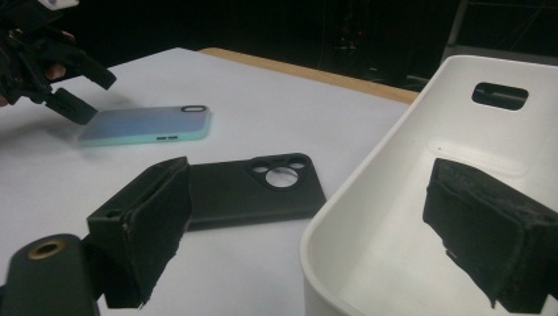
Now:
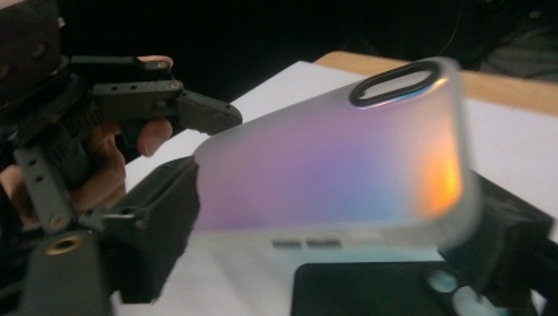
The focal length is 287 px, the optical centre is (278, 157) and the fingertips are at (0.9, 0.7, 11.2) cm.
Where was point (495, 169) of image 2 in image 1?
[324, 119]
